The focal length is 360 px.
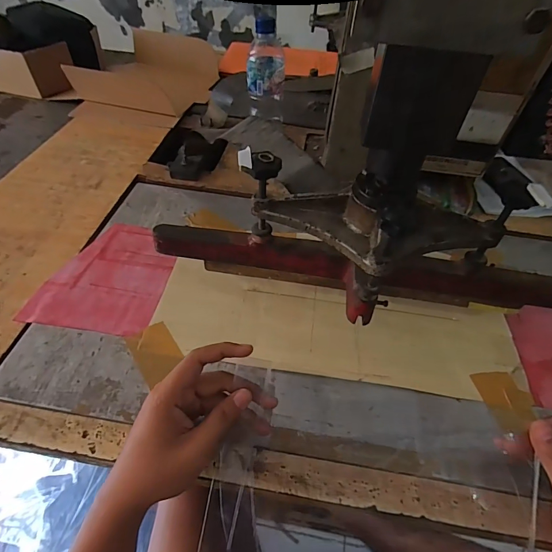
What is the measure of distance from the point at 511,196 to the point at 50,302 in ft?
1.74

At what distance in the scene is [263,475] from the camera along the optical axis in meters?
0.34

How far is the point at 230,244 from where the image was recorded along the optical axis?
1.359 feet

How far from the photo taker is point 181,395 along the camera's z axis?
11.86 inches

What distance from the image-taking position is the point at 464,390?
15.80 inches

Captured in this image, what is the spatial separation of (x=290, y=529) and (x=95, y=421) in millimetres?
940

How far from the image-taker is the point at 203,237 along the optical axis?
0.42 metres

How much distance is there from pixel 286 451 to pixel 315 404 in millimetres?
56

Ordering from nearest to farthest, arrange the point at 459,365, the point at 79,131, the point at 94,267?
the point at 459,365
the point at 94,267
the point at 79,131

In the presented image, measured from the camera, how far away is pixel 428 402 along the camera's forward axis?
39.1 cm

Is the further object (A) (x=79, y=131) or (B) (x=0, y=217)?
(A) (x=79, y=131)

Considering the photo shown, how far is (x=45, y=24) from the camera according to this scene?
958 millimetres

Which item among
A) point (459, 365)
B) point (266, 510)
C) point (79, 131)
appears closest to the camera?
point (459, 365)

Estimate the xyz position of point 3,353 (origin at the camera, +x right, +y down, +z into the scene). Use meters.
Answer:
(-0.309, 0.088, 0.407)

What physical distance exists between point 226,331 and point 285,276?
0.324 feet

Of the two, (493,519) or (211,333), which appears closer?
(493,519)

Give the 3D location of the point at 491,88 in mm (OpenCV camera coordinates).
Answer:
(292, -253, 485)

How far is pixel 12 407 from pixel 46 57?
83.3 centimetres

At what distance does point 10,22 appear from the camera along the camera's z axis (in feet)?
3.13

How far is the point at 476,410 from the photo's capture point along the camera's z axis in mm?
387

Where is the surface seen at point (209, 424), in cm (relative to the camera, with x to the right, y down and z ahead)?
(-5.6, 12.5, 30.3)

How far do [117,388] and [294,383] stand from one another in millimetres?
190

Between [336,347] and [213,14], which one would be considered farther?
[213,14]
